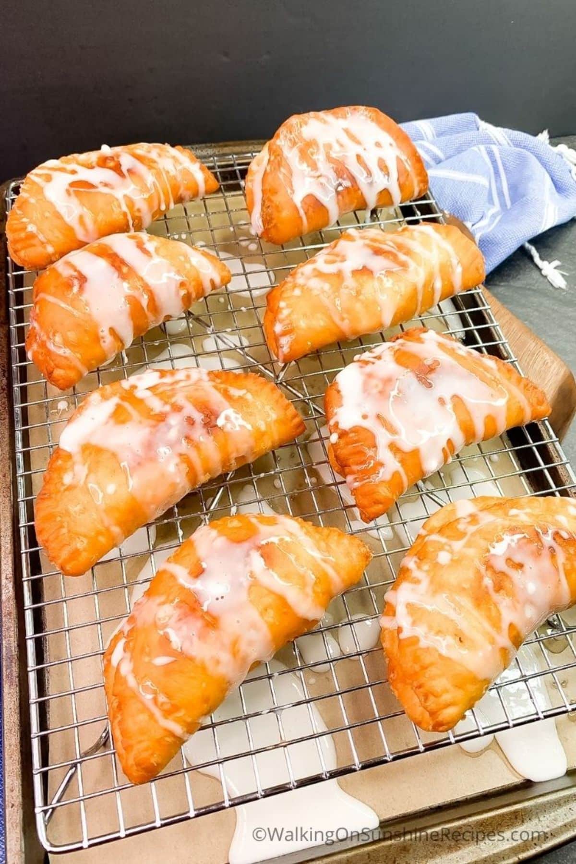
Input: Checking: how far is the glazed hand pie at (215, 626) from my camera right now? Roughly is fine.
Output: 48 cm
